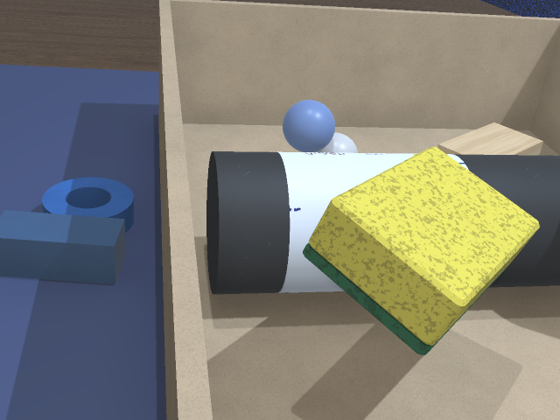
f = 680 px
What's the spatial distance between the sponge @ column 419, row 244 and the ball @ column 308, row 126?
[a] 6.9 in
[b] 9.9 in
[b]

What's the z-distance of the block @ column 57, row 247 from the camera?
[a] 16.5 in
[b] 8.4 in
[a]

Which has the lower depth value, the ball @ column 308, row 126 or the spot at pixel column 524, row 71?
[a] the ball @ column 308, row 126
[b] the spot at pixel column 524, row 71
[a]

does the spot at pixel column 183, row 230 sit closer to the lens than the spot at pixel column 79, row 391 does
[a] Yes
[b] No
[a]

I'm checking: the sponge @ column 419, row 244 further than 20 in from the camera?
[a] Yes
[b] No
[b]

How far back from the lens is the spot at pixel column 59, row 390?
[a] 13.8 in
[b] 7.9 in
[a]

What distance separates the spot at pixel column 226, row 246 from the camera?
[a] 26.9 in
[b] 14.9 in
[b]

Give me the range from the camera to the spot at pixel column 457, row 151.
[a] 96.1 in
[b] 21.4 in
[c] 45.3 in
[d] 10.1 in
[b]

